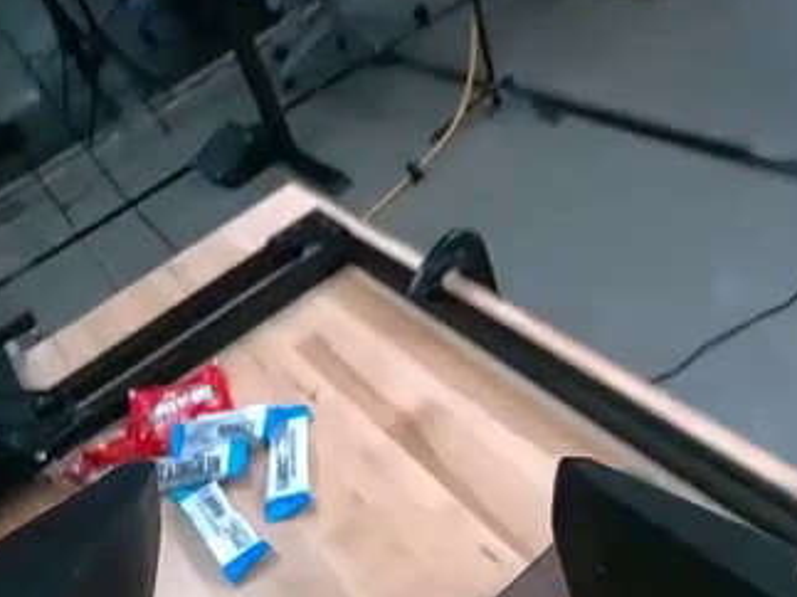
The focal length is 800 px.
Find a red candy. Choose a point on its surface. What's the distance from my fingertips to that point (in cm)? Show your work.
Where the fingertips would meet: at (369, 491), depth ~ 10.9 cm
Red candy: at (196, 395), depth ~ 65.2 cm
Ahead = object depth - fingertip depth = 65.2 - 10.9 = 54.3 cm
Right of the fingertips ~ -8.8 cm
Down from the fingertips ~ 1.5 cm
Total distance = sqrt(ahead**2 + right**2 + down**2) = sqrt(54.3**2 + (-8.8)**2 + 1.5**2) = 55.0 cm
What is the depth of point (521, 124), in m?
2.440
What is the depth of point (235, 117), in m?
3.190
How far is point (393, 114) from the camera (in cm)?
279.2
